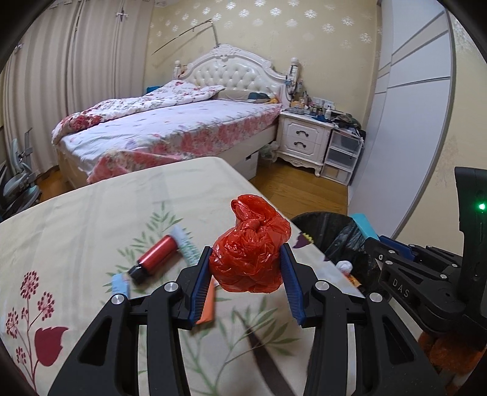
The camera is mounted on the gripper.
the red plastic bag vs the white nightstand at pixel x=303, y=138, which is further away

The white nightstand

Can the hand, opened 20 millimetres, get around the red plastic bag? (yes/no)

No

